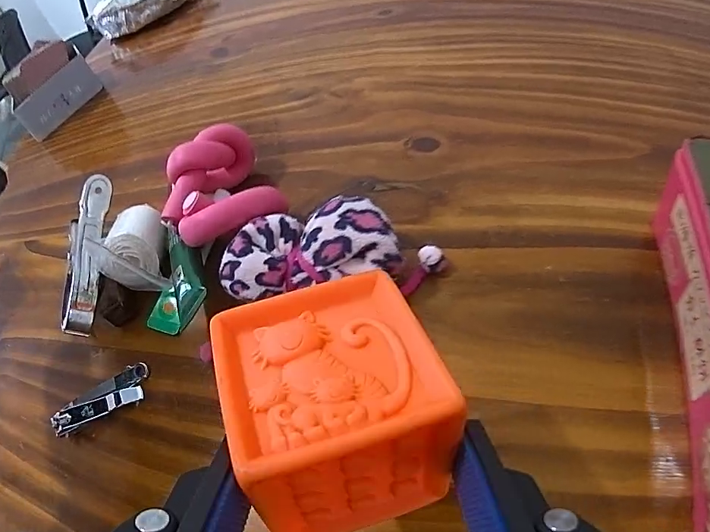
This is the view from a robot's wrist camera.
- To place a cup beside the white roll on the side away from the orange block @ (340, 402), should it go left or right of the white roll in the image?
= left
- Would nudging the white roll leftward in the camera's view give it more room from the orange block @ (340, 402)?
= yes
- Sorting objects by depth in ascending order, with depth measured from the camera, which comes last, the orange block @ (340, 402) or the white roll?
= the white roll
